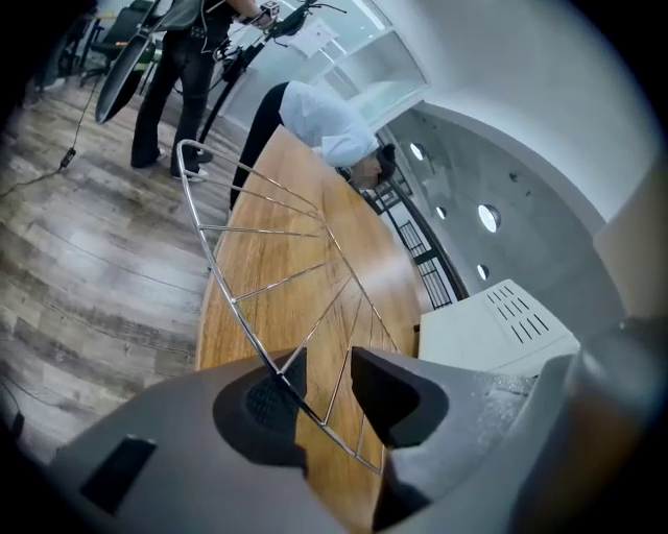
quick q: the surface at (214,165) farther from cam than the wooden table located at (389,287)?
yes
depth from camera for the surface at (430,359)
23.4 centimeters
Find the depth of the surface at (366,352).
9.6 centimeters
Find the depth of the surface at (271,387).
6.6 centimeters
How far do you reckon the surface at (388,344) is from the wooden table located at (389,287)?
15.6 centimeters
